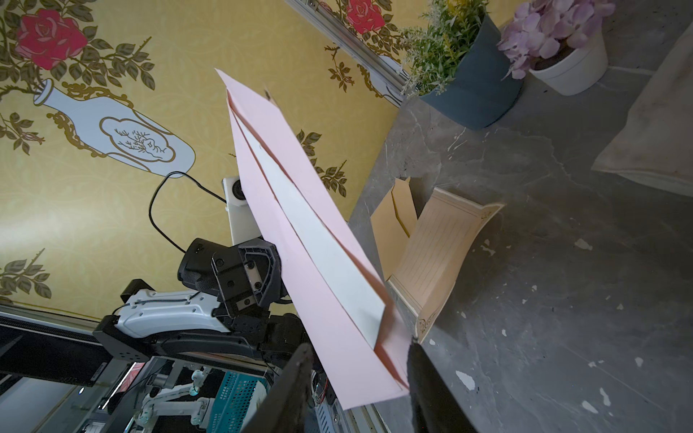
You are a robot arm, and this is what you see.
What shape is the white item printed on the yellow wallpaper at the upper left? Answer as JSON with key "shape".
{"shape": "vase"}

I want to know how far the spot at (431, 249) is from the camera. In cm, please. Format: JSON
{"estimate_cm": 40.5}

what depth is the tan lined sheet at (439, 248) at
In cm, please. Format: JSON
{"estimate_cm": 39.2}

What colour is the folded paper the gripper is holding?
Pale pink

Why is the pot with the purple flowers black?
The pot with the purple flowers is white, not black.

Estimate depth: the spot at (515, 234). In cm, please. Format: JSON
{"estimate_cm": 29.8}

